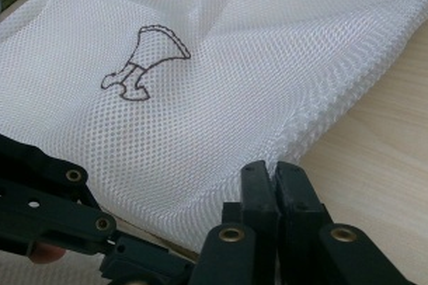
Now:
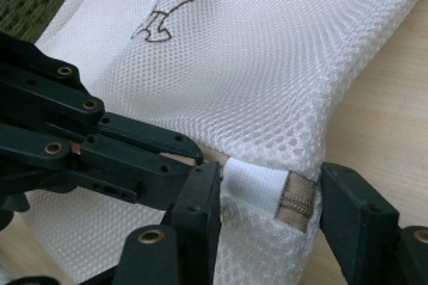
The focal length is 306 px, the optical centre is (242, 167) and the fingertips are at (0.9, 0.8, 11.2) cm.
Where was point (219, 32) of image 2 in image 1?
[199, 97]
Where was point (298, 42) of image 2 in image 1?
[275, 111]
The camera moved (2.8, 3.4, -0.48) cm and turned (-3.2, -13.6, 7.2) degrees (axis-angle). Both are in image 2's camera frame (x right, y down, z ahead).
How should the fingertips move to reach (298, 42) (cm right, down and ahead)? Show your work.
In image 1: (275, 111)
Lens distortion: small
Corrected for the turn = (275, 111) rotated by (3.2, 13.6, -7.2) degrees = (344, 81)
Shift in x = 344 - 298 = 46 px
Pixels from centre = 344 - 242 = 102 px
Depth = (focal length · move right - pixels from centre · move ahead) / shift = (306 · 2.8 - 102 · (-0.48)) / 46 = (856.8 - (-48.96)) / 46 = 905.76 / 46 = 19.7 cm
Right of the camera = (x - centre x) · depth / focal length = (298 - 242) · 19.7 / 306 = 3.6 cm
Down from the camera = (y - centre y) · depth / focal length = (42 - 167) · 19.7 / 306 = -8.0 cm
From the fingertips = (right, down, depth) - fingertips = (3.6, -8.0, 19.7) - (0.9, 0.8, 11.2) = (2.7, -8.8, 8.5) cm
If I closed now, would that point be between the fingertips? no
